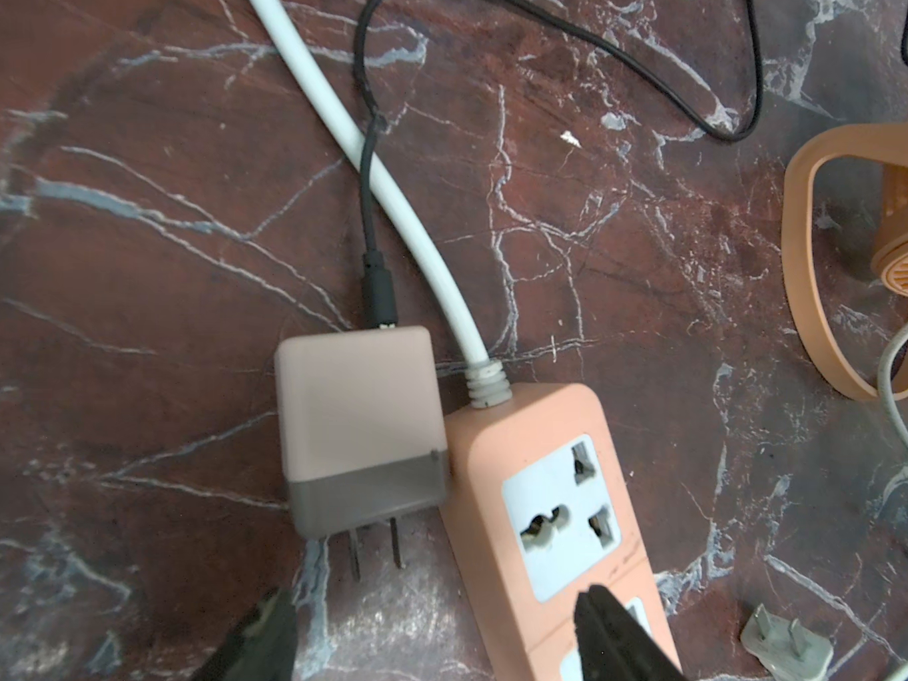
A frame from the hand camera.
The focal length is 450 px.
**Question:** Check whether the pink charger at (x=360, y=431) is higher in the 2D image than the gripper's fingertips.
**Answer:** yes

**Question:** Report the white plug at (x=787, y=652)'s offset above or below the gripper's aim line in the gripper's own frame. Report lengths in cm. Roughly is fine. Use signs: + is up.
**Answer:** -10

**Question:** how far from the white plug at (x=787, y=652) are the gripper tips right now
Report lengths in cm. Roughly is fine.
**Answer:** 18

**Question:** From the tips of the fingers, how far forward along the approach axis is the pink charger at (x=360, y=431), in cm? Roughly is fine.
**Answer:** 3

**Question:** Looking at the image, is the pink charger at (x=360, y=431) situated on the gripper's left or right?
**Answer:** left

